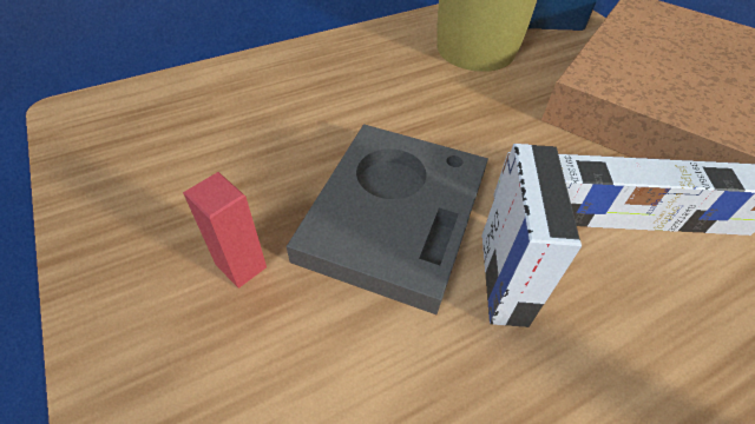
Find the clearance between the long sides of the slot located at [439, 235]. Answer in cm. 1.1
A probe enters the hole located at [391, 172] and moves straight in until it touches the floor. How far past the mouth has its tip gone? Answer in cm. 1.1
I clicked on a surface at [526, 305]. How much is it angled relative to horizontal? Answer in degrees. 90
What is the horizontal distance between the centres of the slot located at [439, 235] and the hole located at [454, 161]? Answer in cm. 5.5
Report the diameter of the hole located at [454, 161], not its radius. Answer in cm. 1.0
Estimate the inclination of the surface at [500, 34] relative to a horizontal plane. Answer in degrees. 87
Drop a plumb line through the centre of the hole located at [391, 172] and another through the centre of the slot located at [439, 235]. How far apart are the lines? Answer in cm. 4.9
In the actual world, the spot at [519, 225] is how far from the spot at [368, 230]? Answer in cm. 8.0
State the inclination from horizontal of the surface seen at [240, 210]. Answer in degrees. 90
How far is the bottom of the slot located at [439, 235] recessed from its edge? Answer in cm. 1.4
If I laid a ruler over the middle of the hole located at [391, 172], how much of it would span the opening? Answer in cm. 4.0
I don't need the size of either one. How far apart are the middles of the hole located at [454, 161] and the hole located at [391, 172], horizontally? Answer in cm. 3.8
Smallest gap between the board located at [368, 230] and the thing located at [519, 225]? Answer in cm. 0.9
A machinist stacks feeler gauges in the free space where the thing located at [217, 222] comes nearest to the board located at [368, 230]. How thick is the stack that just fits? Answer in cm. 1.2
